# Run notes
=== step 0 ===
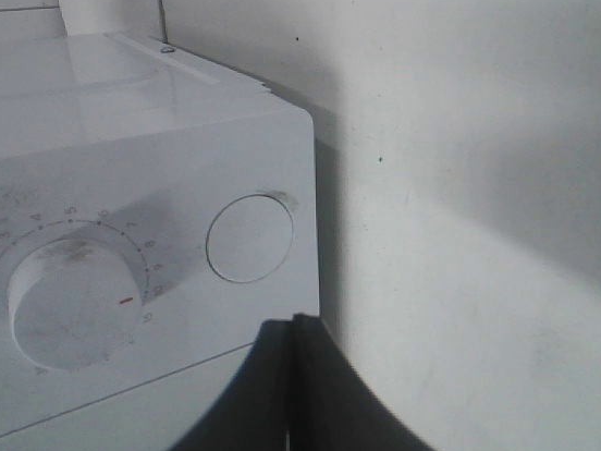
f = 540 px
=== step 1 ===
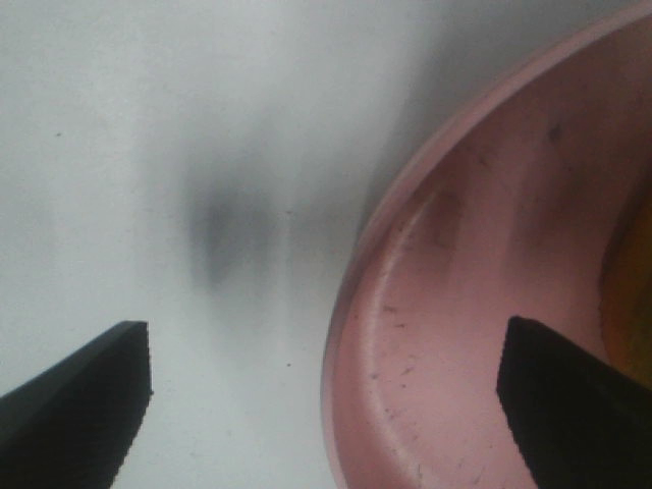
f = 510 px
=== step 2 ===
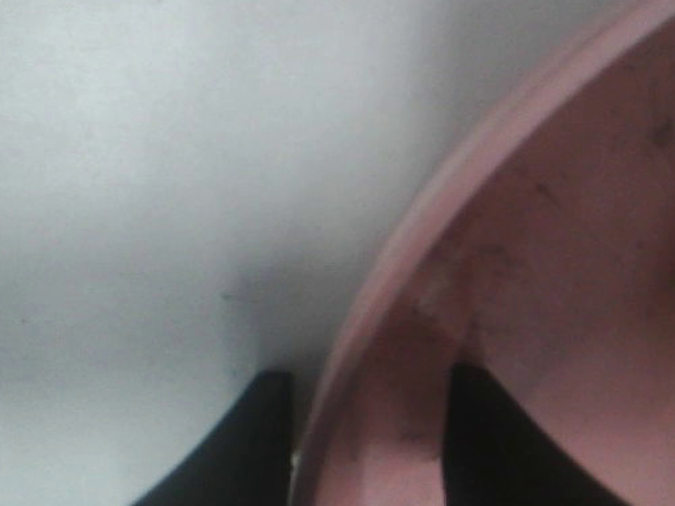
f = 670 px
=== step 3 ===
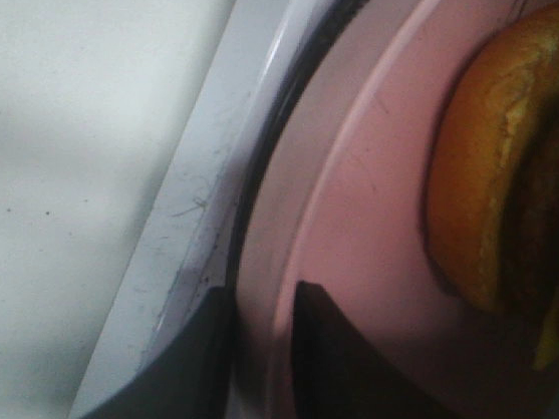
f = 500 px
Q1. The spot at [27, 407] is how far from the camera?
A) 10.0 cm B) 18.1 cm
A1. B) 18.1 cm

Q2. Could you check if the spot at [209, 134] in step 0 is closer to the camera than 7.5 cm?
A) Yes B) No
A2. B) No

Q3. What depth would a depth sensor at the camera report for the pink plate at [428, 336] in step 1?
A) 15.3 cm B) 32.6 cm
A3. A) 15.3 cm

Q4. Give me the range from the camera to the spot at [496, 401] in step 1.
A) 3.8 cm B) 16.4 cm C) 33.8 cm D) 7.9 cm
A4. B) 16.4 cm

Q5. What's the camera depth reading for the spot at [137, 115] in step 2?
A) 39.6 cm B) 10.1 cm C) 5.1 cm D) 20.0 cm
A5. B) 10.1 cm

